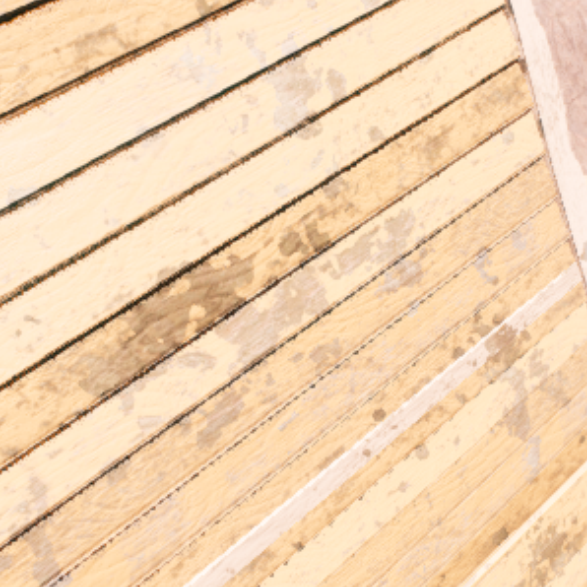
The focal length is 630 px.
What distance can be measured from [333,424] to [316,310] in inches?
18.6

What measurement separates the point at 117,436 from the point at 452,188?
1.61m

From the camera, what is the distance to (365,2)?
228 cm

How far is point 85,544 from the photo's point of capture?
207 centimetres

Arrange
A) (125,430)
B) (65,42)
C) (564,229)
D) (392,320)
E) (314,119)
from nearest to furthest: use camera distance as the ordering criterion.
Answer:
(65,42) < (125,430) < (314,119) < (392,320) < (564,229)

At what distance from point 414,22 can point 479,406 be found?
64.7 inches

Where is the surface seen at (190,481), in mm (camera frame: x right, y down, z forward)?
(-365, 676, 2232)

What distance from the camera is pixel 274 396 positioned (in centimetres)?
233

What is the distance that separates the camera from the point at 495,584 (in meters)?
3.05

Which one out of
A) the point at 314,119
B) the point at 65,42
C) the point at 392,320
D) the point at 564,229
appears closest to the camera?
the point at 65,42

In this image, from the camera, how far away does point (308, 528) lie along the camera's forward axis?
248 cm

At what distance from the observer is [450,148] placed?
2.55m

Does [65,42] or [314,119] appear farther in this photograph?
[314,119]

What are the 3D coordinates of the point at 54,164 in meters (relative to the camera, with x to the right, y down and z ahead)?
(-0.69, -0.37, 1.88)

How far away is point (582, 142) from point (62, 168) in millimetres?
15797

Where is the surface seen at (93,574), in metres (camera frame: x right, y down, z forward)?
(-0.67, 0.95, 2.11)

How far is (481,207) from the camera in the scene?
8.80ft

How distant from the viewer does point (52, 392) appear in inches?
77.5

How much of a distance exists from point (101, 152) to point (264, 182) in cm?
55

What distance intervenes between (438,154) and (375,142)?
1.02 ft

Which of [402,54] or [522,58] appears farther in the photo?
[522,58]

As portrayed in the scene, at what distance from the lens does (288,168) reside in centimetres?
224

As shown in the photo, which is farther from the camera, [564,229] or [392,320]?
[564,229]
